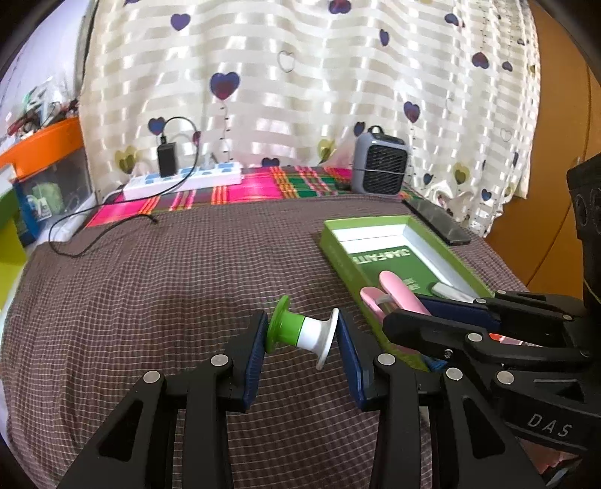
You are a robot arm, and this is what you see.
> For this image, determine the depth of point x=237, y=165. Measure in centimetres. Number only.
46.2
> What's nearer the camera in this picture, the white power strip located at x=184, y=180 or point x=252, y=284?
point x=252, y=284
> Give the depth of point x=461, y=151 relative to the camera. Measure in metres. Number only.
0.578
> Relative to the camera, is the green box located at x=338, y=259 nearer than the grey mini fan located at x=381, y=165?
yep
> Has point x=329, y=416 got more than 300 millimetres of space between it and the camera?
nope
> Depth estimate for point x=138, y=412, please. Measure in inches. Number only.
1.9
